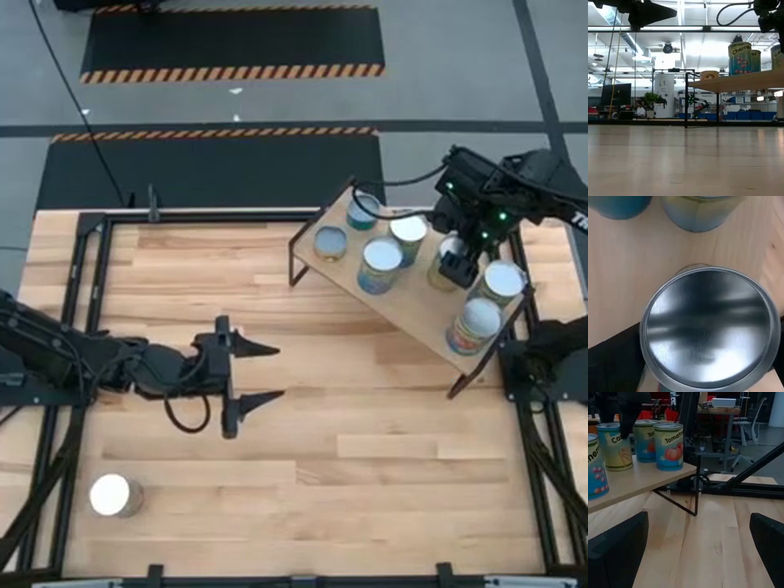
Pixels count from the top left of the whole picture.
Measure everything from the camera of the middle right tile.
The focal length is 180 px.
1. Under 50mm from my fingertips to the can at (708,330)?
Yes.
